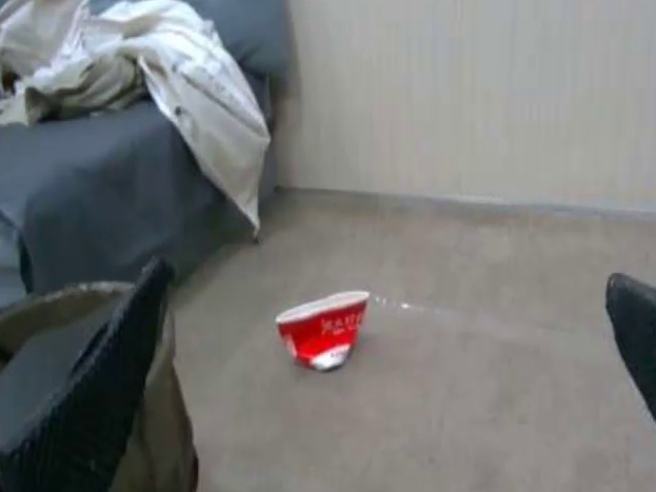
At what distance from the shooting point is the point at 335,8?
130.4 centimetres

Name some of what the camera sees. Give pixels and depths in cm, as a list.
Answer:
- can (152, 466): 45.7 cm

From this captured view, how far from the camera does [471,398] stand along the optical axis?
75.6cm

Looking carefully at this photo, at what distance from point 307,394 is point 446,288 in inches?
13.64

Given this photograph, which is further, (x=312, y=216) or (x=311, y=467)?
(x=312, y=216)

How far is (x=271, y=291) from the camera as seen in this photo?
42.49 inches

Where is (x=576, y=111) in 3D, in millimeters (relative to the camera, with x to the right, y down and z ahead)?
(556, -225, 1147)

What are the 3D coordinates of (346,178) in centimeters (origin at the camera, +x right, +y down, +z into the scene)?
(5.2, -13.5, 142.1)

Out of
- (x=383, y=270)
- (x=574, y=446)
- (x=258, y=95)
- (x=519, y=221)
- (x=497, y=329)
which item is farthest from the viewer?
(x=258, y=95)

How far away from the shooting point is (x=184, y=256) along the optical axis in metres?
1.136

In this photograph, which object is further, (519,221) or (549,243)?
(519,221)

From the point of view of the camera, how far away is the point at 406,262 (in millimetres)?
1098

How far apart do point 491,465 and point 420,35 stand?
2.722ft

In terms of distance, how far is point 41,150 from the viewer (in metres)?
0.951

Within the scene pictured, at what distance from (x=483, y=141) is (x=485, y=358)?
549 mm

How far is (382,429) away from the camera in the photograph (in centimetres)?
73.2

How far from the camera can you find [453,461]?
0.664 metres

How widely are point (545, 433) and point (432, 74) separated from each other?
76.1 centimetres
